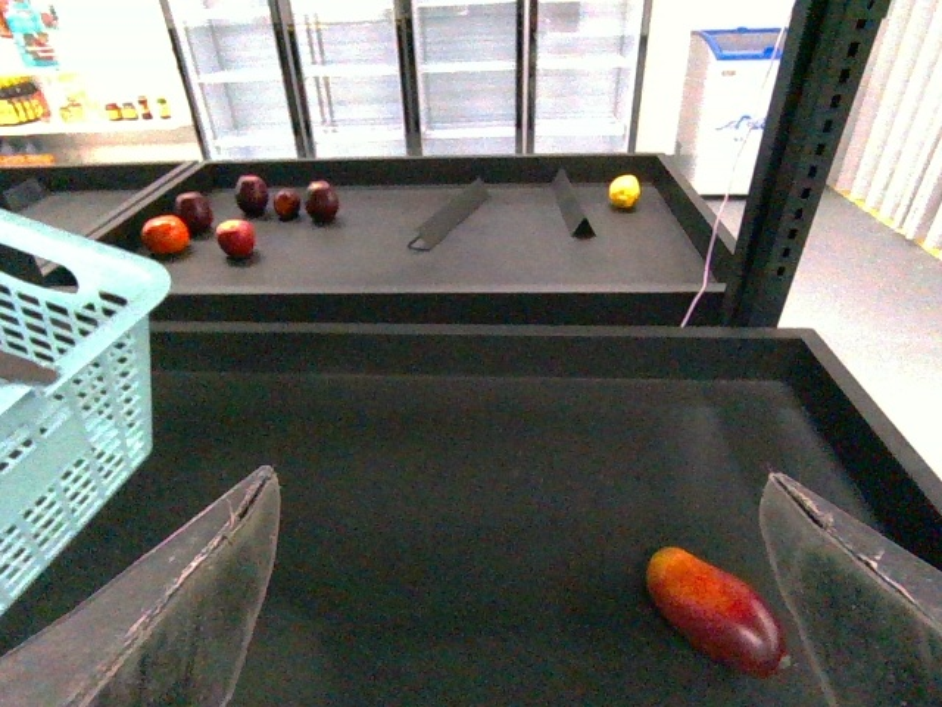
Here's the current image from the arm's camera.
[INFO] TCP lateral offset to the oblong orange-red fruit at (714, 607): 19 centimetres right
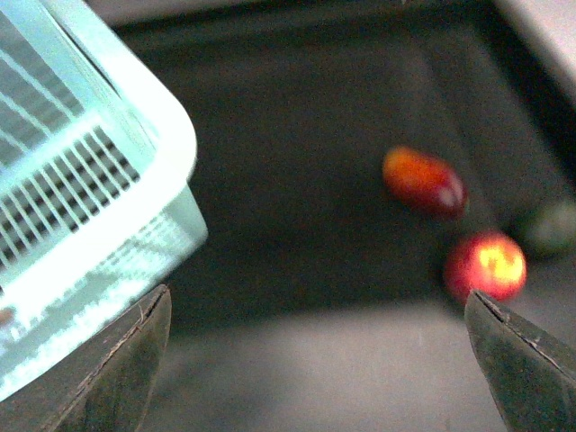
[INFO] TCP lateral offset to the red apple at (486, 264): 20 centimetres right
